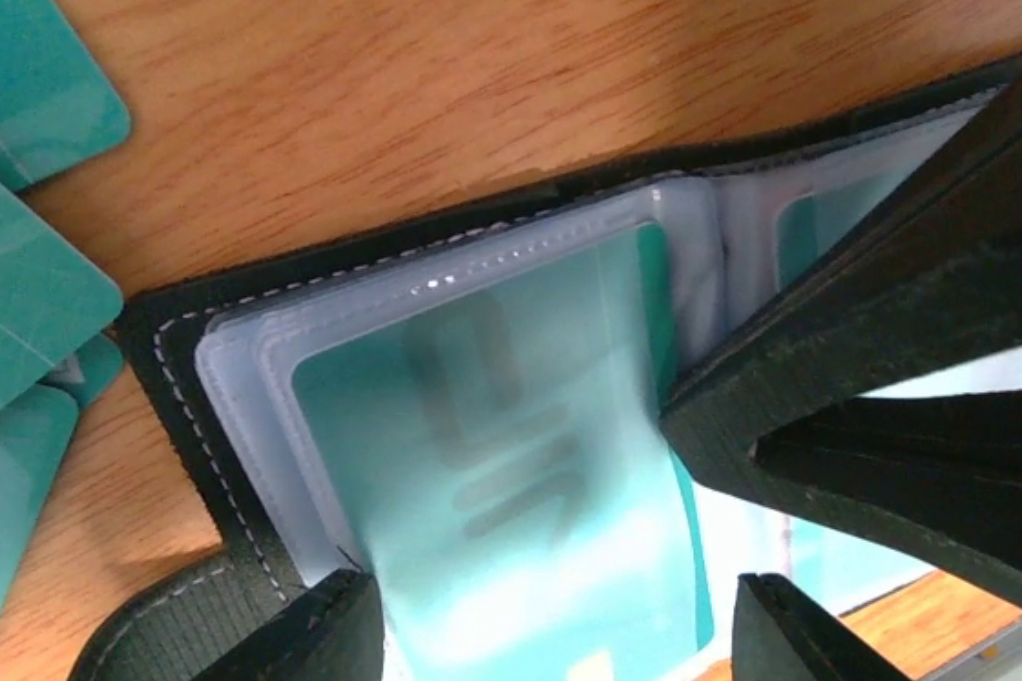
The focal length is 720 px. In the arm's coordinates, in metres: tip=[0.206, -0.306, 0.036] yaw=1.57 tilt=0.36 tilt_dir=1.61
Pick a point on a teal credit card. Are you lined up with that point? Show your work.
Teal credit card: at (515, 499)
Where the gripper would land: (526, 547)
Error right in the picture ≈ -0.001 m
Error up in the picture ≈ 0.009 m
Picture right, in the arm's axes = (cos(yaw), sin(yaw)) = (cos(1.57), sin(1.57)) = (0.001, 1.000)
Picture up, in the arm's axes = (-sin(yaw), cos(yaw)) = (-1.000, 0.001)
Move = error right * picture right + error up * picture up = -0.001 * (0.001, 1.000) + 0.009 * (-1.000, 0.001) = (-0.009, -0.001) m
Goal = tip + move = (0.206, -0.306) + (-0.009, -0.001) = (0.197, -0.307) m
Distance to move = sqrt((-0.009)^2 + (-0.001)^2) = 0.009 m
Lined up (within 0.02 m)? 0.009 < 0.02, so yes
